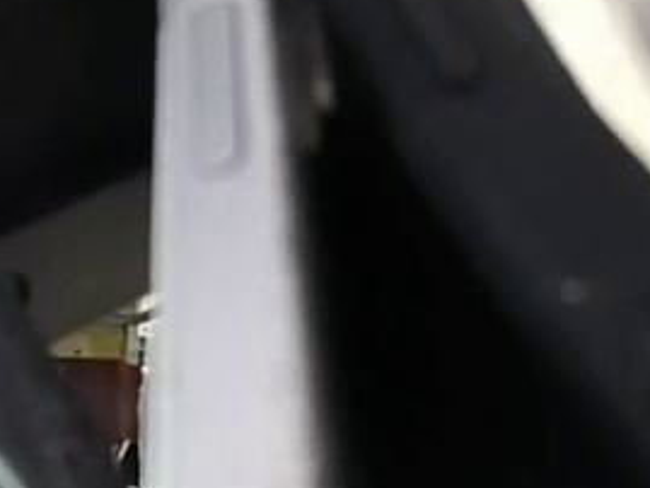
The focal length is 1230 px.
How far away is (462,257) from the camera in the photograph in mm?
76

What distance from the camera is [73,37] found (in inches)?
5.44

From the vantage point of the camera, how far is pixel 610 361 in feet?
0.214

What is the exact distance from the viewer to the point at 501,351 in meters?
0.074

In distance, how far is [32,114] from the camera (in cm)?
14.1

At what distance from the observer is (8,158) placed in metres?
0.143

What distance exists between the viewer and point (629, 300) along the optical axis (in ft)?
0.221

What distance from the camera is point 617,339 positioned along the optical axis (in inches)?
2.60

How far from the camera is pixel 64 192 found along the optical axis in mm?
149
